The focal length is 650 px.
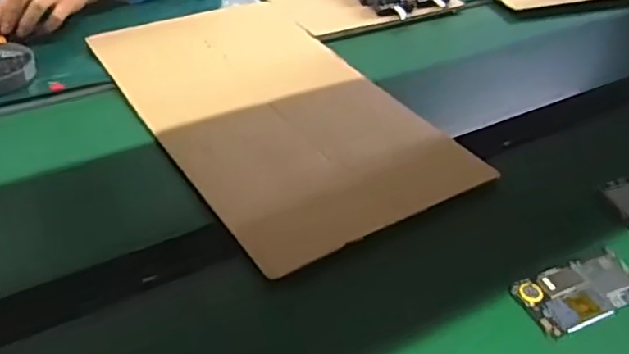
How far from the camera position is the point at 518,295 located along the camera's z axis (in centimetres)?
59.8

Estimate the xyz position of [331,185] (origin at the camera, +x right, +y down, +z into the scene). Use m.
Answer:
(0.019, 0.009, 0.704)

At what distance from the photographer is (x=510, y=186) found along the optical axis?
28.22 inches

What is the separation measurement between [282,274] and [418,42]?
0.564 metres

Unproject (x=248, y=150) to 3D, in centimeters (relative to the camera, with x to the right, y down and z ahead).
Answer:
(-7.4, -3.1, 74.9)

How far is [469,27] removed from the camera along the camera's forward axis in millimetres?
1064

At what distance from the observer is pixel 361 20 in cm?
101.8

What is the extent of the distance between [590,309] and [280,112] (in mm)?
423

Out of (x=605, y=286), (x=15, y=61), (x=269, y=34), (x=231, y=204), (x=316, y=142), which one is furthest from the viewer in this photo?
(x=269, y=34)

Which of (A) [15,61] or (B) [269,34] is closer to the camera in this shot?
(A) [15,61]

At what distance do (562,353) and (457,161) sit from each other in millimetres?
252

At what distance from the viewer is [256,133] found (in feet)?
2.551

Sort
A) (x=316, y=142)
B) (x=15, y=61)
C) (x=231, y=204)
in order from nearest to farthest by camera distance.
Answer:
(x=231, y=204), (x=316, y=142), (x=15, y=61)

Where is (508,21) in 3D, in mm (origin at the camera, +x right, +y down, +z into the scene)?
(328, -262, 1077)

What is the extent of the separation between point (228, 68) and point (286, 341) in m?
0.394

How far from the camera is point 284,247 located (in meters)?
0.626

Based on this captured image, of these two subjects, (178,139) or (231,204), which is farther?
(178,139)

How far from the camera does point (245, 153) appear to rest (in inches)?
29.27

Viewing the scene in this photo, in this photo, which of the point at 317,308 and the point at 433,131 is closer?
the point at 317,308

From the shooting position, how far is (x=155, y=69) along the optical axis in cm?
87.4

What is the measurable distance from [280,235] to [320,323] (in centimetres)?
10.7

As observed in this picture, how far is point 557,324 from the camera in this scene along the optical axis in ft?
1.881

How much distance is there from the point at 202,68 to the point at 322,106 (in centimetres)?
18.3
